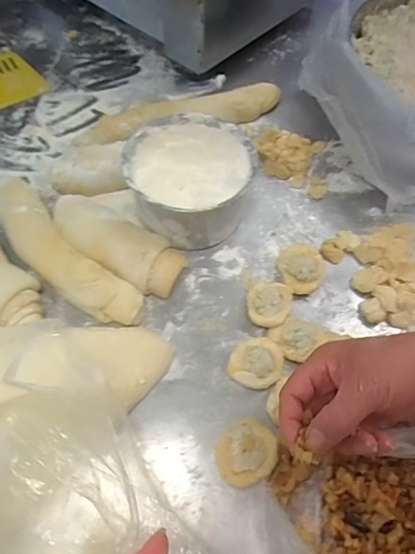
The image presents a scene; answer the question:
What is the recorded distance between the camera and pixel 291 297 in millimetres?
494

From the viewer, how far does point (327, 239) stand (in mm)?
552

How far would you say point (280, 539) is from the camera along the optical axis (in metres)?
0.37

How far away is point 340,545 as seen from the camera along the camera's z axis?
35.8 cm

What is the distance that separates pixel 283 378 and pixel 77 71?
23.94 inches

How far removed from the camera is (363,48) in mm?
650

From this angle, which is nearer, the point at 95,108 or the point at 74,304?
the point at 74,304

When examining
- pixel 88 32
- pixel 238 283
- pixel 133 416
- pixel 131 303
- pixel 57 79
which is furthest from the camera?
pixel 88 32

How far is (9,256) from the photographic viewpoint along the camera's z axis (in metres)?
0.51

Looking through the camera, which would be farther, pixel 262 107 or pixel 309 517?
pixel 262 107

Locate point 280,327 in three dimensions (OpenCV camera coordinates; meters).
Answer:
(0.081, 0.057, 0.469)

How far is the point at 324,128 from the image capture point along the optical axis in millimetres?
687

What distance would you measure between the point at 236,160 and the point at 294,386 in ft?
0.93

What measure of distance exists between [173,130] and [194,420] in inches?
13.70

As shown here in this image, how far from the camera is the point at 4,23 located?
0.79 meters

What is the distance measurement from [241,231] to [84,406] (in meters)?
0.32

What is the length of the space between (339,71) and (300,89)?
0.08 m

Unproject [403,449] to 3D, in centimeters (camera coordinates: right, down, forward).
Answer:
(17.5, 15.4, 37.8)

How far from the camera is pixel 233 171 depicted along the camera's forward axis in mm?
509

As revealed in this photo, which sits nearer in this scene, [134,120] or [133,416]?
[133,416]

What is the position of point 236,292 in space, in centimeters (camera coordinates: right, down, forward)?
(3.4, 1.9, 50.5)

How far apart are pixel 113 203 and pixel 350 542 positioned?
17.45 inches

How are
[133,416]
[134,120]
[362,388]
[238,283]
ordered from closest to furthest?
[362,388] → [133,416] → [238,283] → [134,120]
